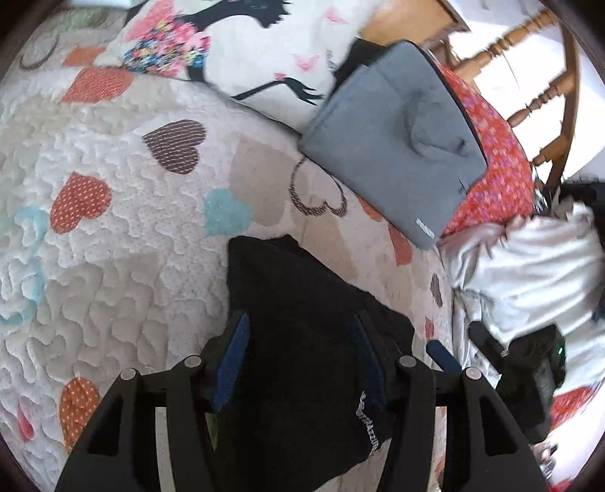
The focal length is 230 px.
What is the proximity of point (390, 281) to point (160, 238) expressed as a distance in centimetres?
31.5

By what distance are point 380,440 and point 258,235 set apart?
226 mm

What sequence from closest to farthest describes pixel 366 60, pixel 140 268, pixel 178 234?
pixel 140 268
pixel 178 234
pixel 366 60

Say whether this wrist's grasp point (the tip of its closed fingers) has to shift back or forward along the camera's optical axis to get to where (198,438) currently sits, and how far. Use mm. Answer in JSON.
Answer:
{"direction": "back", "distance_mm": 89}

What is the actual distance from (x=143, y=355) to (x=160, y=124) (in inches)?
9.05

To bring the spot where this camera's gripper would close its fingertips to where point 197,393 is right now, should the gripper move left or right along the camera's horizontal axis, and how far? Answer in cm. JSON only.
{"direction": "left", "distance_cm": 3.4}

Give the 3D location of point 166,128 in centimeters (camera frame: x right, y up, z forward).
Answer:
(-14.8, 13.8, 19.6)

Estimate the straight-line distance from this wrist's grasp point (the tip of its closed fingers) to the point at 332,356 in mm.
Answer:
55

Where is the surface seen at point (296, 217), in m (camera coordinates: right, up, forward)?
(-0.006, 0.044, 0.270)

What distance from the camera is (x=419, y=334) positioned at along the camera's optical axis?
0.354m

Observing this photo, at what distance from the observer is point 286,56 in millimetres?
221

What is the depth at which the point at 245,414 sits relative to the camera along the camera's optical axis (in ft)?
0.380

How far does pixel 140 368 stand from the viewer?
116mm

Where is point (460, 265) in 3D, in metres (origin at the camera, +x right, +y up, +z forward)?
(0.437, -0.030, 0.531)

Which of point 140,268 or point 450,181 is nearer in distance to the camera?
point 140,268

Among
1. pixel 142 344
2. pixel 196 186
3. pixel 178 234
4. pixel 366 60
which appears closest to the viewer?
pixel 142 344

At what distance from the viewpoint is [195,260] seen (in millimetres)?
179

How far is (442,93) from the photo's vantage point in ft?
0.890

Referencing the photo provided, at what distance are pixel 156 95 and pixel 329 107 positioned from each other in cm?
24.0

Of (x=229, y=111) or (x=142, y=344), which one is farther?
(x=229, y=111)

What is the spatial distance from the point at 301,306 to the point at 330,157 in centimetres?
25.1

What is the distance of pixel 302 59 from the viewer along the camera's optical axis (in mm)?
231

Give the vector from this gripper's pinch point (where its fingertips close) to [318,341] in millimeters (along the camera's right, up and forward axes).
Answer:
(12, -28, 30)

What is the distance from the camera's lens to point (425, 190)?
0.397 m

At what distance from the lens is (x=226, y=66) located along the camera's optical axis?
0.212m

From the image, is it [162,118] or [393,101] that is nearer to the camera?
[162,118]

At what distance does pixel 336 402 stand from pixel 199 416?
0.394 feet
